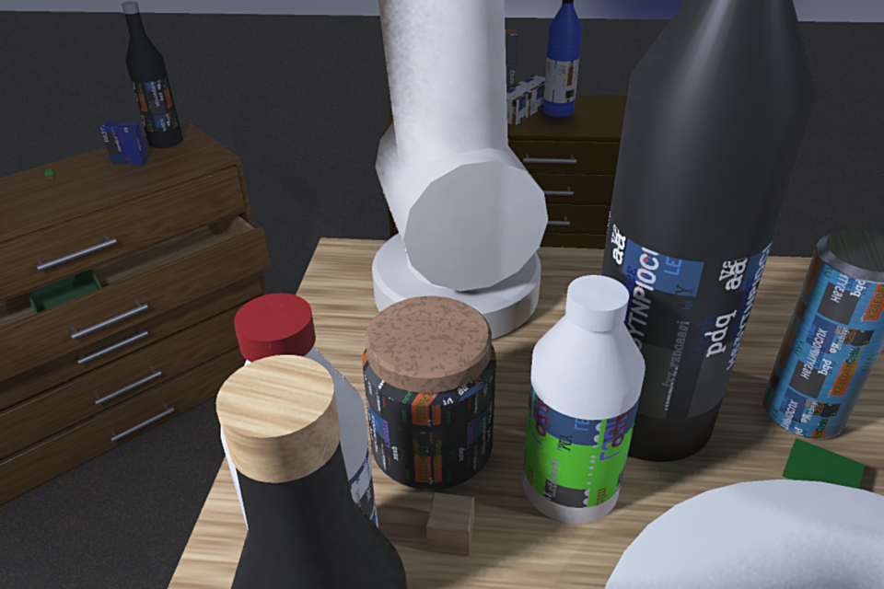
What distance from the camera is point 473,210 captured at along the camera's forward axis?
0.49 metres

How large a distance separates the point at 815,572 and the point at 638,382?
0.15 meters

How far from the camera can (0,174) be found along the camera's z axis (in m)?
2.82

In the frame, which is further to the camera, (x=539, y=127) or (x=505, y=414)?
(x=539, y=127)

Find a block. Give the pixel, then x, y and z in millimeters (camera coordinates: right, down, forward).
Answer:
(450, 524), at (5, 127, 393)

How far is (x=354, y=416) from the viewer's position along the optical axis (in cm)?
30.4

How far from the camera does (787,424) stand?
1.535 feet

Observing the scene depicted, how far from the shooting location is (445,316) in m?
0.42

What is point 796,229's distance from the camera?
2407 mm

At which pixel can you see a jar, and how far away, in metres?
(430, 391), 0.388 metres

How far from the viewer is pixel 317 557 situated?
0.20m

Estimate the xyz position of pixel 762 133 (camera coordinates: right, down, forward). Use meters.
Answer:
(0.146, -0.073, 0.322)

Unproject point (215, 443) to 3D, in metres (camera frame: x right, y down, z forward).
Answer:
(-0.536, 0.352, 1.680)

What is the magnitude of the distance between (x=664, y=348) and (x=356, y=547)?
0.804 ft

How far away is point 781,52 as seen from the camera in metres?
0.31

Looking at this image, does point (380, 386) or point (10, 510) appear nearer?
point (380, 386)

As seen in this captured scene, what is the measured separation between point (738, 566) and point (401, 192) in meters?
0.31

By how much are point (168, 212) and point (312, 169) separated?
4.516ft

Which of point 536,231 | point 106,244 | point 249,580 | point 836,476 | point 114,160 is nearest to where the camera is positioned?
point 249,580
